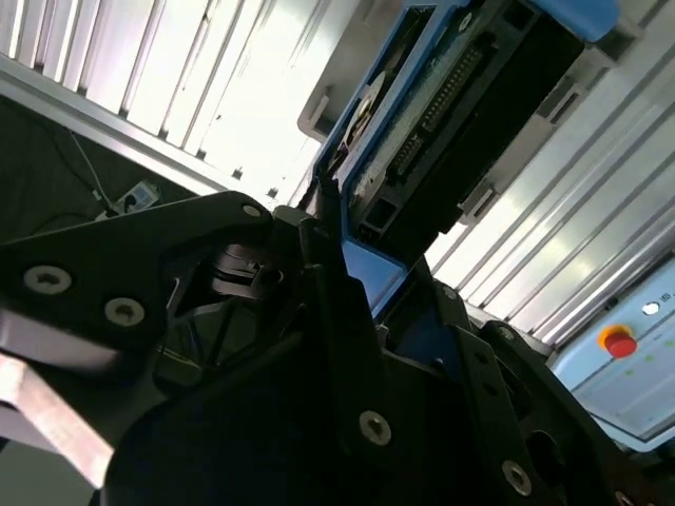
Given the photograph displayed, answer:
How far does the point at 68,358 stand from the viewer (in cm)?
6.1

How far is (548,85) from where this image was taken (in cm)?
9.4

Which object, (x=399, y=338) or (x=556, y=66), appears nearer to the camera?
(x=556, y=66)

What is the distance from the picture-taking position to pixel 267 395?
69 mm

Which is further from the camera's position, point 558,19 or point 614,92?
point 614,92

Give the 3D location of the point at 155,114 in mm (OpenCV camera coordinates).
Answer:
(-171, -130, 396)

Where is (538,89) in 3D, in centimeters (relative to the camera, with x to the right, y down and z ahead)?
(4.6, -3.7, 9.4)

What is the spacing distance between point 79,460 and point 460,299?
99mm

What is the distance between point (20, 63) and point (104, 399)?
1.458 ft

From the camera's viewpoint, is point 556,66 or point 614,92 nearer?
point 556,66

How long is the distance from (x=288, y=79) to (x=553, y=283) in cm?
36.5

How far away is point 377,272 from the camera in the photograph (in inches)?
4.69

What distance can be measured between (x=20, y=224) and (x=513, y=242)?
1555 mm

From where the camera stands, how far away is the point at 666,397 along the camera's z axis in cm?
52.4

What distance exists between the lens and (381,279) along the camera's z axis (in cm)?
12.0

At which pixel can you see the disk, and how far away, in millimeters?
[443,116], 102 millimeters

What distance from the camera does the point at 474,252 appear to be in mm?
464

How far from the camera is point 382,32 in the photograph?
13.90 inches
